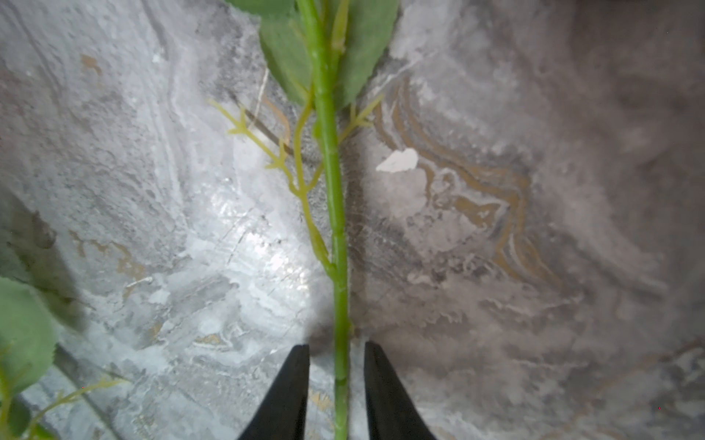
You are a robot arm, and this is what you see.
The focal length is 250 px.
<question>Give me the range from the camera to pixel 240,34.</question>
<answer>around 79 millimeters</answer>
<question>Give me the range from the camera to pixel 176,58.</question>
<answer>around 84 millimeters</answer>
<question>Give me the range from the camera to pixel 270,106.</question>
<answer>around 83 millimeters</answer>
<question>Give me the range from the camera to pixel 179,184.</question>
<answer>around 95 millimeters</answer>
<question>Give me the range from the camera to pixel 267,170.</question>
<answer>around 88 millimeters</answer>
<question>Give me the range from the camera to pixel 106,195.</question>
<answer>around 101 millimeters</answer>
